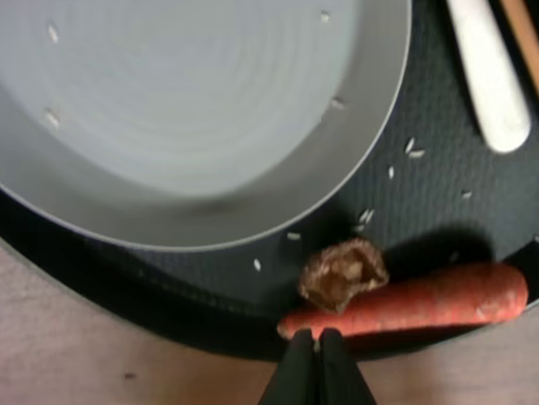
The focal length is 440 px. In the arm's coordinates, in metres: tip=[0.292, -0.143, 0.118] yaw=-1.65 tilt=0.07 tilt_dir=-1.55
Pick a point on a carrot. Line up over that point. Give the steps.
Carrot: at (467, 295)
Spot straight below the gripper: (301, 150)
Error right in the picture ≈ 0.082 m
Error up in the picture ≈ -0.068 m
Picture right, in the arm's axes = (cos(yaw), sin(yaw)) = (cos(-1.65), sin(-1.65)) = (-0.079, -0.997)
Picture up, in the arm's axes = (-sin(yaw), cos(yaw)) = (0.997, -0.079)
Move = error right · picture right + error up · picture up = 0.082 · (-0.079, -0.997) + (-0.068) · (0.997, -0.079) = (-0.074, -0.076) m
Goal = tip + move = (0.292, -0.143) + (-0.074, -0.076) = (0.218, -0.219) m
Length of the move = √((-0.074)² + (-0.076)²) = 0.106 m
Lined up before moving (within 0.02 m)? 0.106 ≥ 0.02, so no
